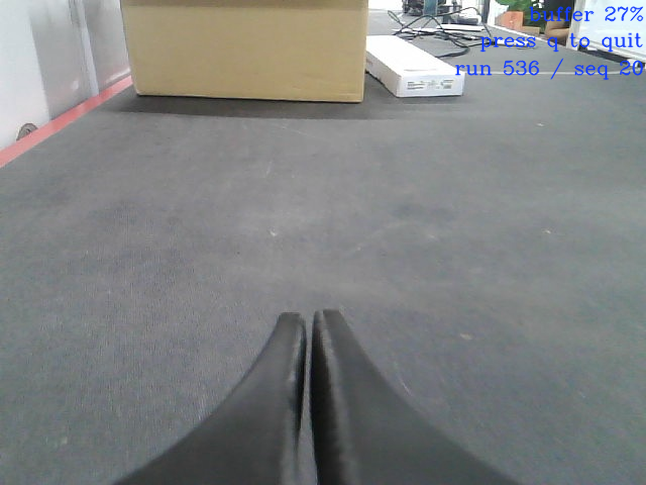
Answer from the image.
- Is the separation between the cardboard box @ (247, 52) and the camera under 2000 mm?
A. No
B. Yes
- B. Yes
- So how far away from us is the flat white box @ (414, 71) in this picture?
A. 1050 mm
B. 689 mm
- A. 1050 mm
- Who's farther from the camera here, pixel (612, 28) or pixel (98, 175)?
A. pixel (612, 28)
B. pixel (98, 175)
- A. pixel (612, 28)
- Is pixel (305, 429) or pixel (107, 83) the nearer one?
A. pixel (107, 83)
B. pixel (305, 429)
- B. pixel (305, 429)
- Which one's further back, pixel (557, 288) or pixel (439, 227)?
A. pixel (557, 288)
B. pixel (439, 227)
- B. pixel (439, 227)
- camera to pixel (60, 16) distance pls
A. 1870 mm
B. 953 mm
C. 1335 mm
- B. 953 mm
